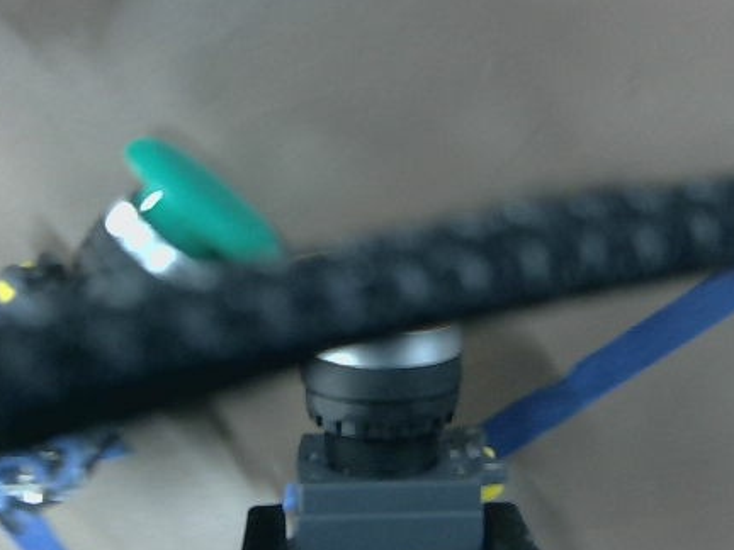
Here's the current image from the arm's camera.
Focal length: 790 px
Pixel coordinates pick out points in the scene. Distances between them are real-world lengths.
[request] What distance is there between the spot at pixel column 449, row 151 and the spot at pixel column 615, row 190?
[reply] Approx. 41 mm.
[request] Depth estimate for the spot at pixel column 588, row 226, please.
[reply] Approx. 188 mm.
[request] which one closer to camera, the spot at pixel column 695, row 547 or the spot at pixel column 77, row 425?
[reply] The spot at pixel column 77, row 425.
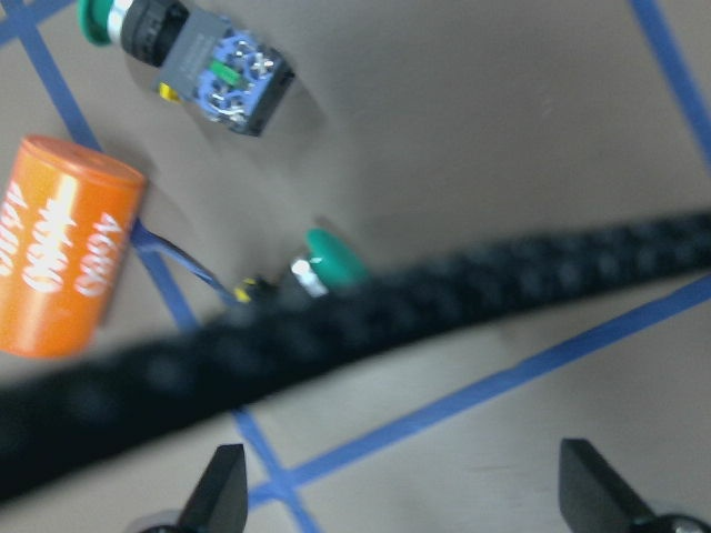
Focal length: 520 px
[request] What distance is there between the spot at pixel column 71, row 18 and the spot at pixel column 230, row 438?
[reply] Approx. 182 mm.
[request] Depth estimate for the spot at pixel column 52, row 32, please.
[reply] Approx. 207 mm.
